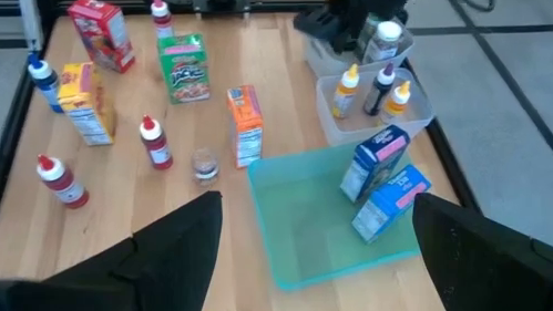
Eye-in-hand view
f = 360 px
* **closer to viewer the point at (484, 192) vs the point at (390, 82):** the point at (390, 82)
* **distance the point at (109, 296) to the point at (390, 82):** 62 cm
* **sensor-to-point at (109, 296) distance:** 5 cm
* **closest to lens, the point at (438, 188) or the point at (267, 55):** the point at (438, 188)
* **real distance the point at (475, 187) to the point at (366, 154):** 135 cm
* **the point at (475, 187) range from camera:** 158 cm
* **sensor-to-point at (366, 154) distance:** 48 cm
